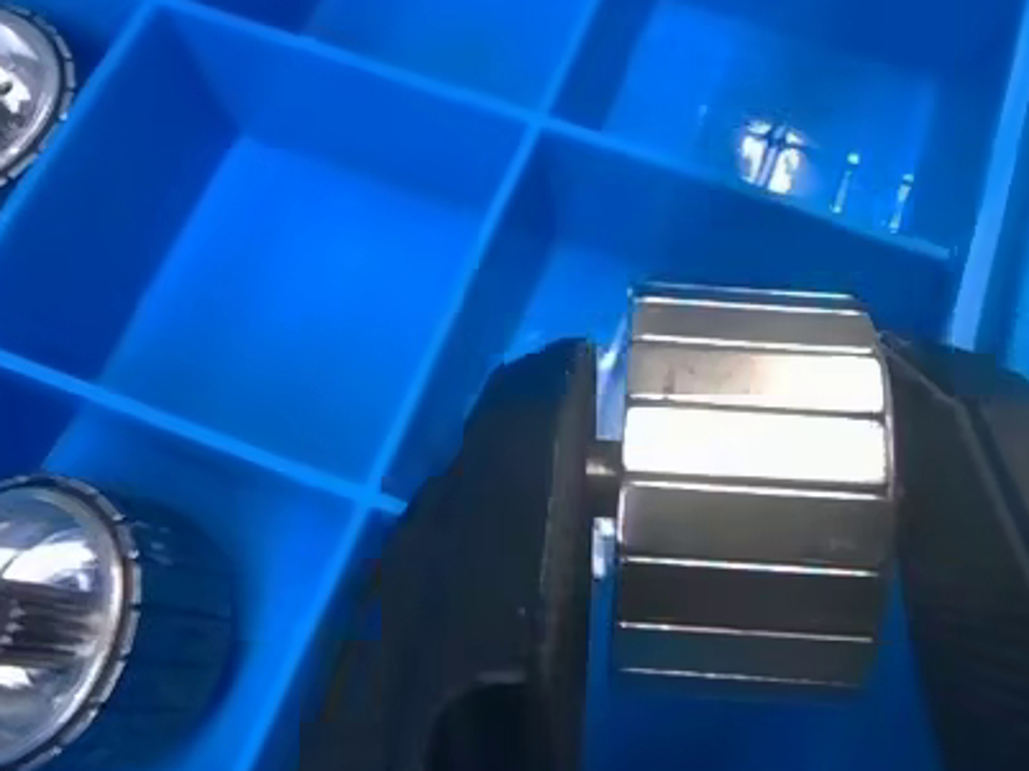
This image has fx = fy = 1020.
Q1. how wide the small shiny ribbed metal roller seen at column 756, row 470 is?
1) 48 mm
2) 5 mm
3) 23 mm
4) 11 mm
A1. 3)

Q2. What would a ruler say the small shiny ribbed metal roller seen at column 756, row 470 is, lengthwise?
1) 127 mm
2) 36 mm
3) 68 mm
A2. 2)

